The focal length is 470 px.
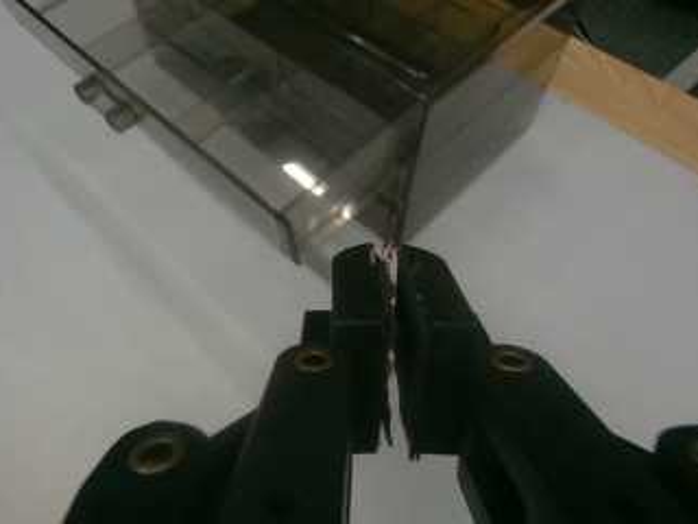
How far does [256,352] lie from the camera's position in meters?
0.23

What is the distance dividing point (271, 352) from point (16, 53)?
12.34 inches

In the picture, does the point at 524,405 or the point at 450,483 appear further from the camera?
the point at 450,483

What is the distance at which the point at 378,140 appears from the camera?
0.583ft

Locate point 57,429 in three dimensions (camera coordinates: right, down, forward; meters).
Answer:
(-0.134, 0.077, 0.213)

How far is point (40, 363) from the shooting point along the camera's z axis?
228mm

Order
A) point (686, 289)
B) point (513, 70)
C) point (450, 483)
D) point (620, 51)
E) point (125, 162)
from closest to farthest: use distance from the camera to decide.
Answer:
point (450, 483) → point (513, 70) → point (686, 289) → point (125, 162) → point (620, 51)

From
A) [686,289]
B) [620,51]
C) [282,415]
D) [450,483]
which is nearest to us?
[282,415]

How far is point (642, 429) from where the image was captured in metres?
0.22

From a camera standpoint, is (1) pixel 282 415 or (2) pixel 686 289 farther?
(2) pixel 686 289

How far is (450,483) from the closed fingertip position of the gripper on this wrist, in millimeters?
133

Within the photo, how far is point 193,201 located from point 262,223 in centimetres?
12.6

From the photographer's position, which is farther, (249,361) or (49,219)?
(49,219)

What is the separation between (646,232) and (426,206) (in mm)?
132

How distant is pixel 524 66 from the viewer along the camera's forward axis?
235 millimetres

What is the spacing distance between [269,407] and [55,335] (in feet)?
0.73

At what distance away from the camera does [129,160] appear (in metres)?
0.30

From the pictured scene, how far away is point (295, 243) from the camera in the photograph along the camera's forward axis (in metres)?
0.17

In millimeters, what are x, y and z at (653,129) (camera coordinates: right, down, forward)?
(220, -96, 347)

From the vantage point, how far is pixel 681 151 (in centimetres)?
33.7

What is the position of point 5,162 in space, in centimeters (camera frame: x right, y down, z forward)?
(-21.8, -6.3, 29.2)

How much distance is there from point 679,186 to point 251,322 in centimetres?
26.7

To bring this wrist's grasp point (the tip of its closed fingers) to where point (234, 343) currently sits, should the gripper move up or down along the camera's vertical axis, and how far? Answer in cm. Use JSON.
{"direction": "down", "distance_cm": 3.2}

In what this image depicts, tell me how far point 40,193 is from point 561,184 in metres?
0.32

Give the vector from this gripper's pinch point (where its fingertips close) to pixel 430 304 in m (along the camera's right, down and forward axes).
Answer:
(0.008, -0.001, -0.030)

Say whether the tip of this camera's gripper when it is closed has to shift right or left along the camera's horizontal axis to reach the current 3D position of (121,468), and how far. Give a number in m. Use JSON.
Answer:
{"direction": "left", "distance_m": 0.033}

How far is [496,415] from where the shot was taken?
64mm
